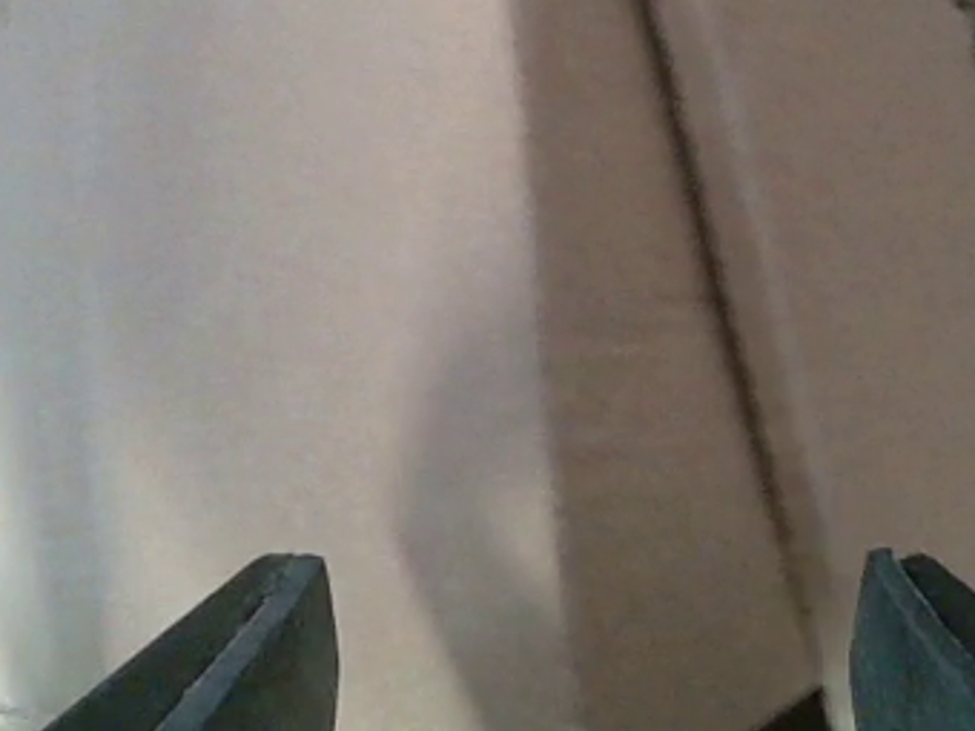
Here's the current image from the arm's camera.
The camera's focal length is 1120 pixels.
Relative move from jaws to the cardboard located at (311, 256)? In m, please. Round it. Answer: left by 0.04m, then up by 0.01m, then forward by 0.05m
